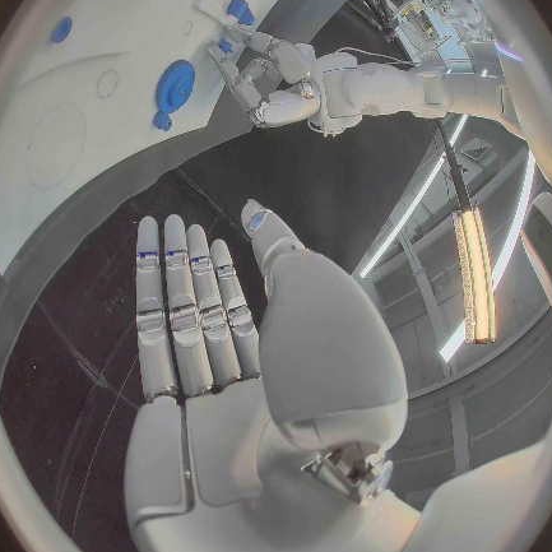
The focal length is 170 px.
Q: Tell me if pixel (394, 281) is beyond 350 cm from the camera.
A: no
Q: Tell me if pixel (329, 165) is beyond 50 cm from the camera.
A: yes
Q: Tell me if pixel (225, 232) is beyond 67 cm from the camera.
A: yes
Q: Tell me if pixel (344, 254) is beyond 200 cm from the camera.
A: no
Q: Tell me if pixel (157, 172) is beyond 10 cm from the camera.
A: yes
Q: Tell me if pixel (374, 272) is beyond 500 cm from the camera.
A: no
